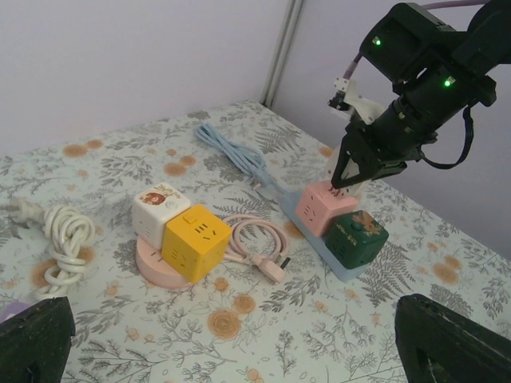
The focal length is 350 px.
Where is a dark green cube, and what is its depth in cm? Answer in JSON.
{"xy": [356, 239], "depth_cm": 45.5}
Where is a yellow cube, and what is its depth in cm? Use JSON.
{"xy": [196, 238], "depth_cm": 39.5}
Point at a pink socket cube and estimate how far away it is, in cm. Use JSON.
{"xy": [321, 207], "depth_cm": 50.0}
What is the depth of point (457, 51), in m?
0.322
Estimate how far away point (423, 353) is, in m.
0.081
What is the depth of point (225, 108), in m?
0.859
